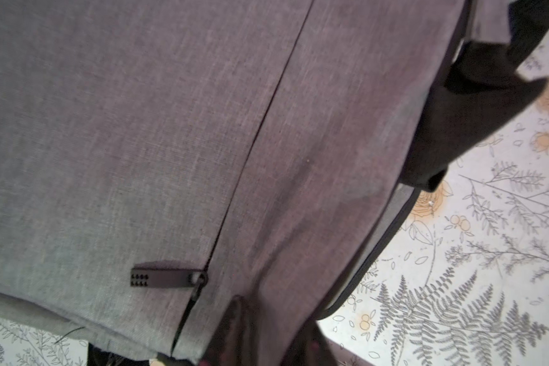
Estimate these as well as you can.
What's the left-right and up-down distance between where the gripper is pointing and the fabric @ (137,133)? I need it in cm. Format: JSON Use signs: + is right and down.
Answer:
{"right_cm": -6.2, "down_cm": -6.2}
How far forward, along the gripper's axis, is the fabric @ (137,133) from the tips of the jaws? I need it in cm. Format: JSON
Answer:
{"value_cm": 3.7}
